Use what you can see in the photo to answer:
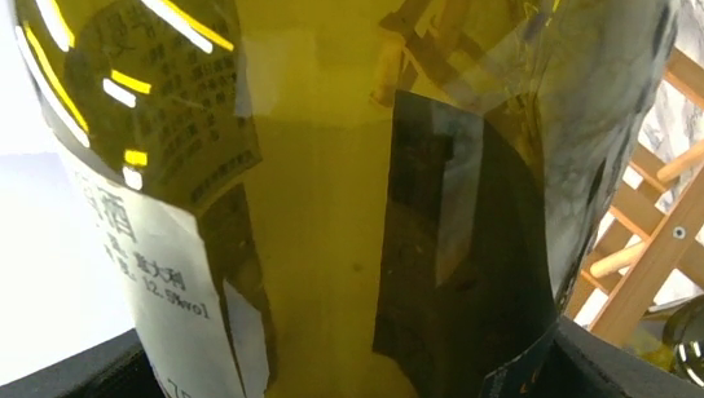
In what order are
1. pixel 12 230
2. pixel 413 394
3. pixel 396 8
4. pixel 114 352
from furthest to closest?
pixel 12 230 > pixel 114 352 > pixel 413 394 > pixel 396 8

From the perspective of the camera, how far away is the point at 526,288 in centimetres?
6.7

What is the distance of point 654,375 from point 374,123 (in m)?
0.068

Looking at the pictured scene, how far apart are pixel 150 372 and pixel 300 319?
0.054 metres

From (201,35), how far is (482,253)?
0.035m

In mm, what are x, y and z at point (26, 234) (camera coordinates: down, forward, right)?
(47, 749, -423)

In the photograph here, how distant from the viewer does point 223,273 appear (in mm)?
57

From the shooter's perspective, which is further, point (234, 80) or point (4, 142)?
point (4, 142)

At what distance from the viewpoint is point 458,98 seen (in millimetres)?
51

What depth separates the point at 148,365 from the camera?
99 mm

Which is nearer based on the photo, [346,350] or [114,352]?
[346,350]

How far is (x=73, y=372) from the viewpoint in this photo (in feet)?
0.299

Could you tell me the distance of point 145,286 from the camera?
0.063 meters

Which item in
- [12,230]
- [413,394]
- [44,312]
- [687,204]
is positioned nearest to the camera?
[413,394]

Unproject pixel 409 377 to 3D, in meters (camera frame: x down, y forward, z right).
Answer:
(0.022, 0.066, 0.007)

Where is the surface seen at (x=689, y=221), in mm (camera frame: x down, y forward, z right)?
(13, 323, 203)

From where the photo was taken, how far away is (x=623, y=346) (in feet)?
1.001

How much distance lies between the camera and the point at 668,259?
316 millimetres

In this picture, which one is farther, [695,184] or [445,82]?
[695,184]

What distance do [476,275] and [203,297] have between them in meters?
0.030

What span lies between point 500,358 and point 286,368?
0.029 m

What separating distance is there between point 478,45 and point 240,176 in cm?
2.4

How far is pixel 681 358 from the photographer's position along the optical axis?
290mm
